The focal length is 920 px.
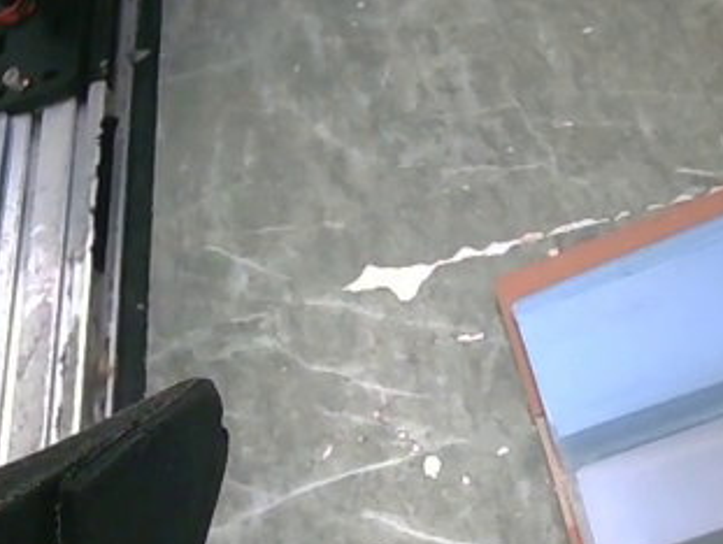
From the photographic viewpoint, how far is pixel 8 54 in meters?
0.553

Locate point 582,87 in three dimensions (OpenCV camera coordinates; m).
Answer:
(0.094, -0.079, 0.383)

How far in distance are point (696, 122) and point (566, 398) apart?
126 mm

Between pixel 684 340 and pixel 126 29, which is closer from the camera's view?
pixel 684 340

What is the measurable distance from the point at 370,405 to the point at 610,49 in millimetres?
182

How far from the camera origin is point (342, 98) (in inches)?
17.38

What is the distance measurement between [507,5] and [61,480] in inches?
13.98

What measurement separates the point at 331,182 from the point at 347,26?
0.086 m

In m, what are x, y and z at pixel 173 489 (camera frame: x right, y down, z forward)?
(-0.026, 0.031, 0.135)

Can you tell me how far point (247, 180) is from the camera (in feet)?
1.474

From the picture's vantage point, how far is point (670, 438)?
30.3 cm

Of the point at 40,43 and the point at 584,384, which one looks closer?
the point at 584,384

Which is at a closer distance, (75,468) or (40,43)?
(75,468)

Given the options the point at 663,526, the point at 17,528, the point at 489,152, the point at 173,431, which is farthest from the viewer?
the point at 489,152

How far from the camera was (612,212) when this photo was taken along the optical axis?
0.355 m

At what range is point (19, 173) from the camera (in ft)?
1.713

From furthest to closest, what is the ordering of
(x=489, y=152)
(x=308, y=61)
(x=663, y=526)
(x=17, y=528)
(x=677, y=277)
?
1. (x=308, y=61)
2. (x=489, y=152)
3. (x=677, y=277)
4. (x=663, y=526)
5. (x=17, y=528)

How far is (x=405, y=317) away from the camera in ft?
1.250

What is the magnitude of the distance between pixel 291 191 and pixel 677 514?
0.230m

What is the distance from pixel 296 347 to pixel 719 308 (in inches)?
7.05

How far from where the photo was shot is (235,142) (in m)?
0.462

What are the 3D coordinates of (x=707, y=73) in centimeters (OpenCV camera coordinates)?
(14.1, -8.2, 35.8)

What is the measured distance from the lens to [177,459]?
0.137m
